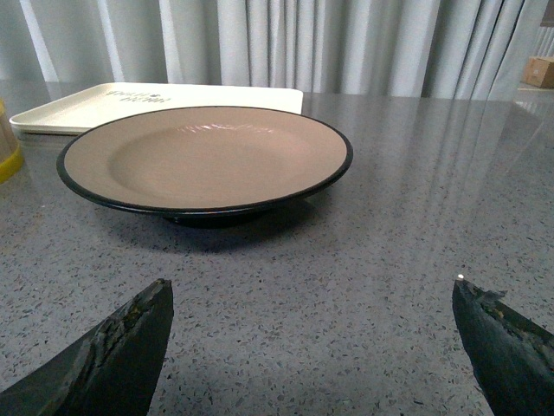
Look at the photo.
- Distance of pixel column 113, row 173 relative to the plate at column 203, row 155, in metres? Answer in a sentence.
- Measured point to point, the plate at column 203, row 155 and pixel column 113, row 173 are 0.093 m apart.
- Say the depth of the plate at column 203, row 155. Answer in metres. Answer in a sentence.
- Looking through the camera, the plate at column 203, row 155 is about 0.327 m away.
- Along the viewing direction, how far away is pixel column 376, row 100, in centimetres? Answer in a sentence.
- Seen from the camera, pixel column 376, row 100 lies at a depth of 65.9 cm.
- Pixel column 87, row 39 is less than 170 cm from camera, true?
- yes
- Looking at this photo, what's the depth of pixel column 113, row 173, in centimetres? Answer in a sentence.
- From where the picture was taken, pixel column 113, row 173 is about 25.4 cm away.
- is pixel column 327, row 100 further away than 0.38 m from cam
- yes
